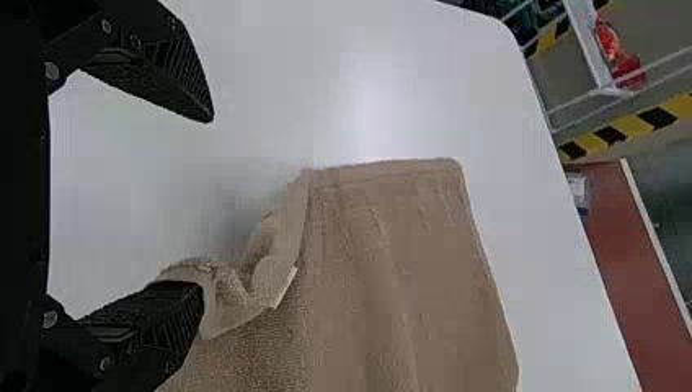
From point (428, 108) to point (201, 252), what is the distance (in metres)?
0.26

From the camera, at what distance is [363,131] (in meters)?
0.32

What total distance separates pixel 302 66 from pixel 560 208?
13.82 inches

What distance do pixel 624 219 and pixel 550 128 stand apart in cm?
87.0

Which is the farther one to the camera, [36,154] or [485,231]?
[485,231]

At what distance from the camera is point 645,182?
2.58 meters

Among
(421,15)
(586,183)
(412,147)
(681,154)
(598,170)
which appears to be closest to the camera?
(412,147)

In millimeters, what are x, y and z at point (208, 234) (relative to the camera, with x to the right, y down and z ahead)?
(-91, 26, 231)

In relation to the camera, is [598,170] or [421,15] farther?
[598,170]

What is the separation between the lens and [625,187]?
2.40 metres

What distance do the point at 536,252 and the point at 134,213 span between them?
38.2 centimetres

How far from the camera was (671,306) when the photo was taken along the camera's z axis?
2.18 m

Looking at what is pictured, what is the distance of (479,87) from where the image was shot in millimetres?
427

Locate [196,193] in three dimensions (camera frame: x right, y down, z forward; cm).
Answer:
(-10.0, -0.1, 23.6)

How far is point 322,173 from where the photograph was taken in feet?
0.90

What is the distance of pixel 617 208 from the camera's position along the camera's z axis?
223.7cm

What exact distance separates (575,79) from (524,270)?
6.297 feet

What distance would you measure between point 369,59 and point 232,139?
16.9cm

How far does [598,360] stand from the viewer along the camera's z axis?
1.252 feet

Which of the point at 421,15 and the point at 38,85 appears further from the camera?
the point at 421,15

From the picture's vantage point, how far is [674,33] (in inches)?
59.89

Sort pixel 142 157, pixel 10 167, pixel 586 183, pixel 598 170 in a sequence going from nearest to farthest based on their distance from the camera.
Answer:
pixel 10 167 < pixel 142 157 < pixel 586 183 < pixel 598 170

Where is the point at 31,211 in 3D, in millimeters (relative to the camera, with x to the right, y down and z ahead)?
(-84, 5, 93)
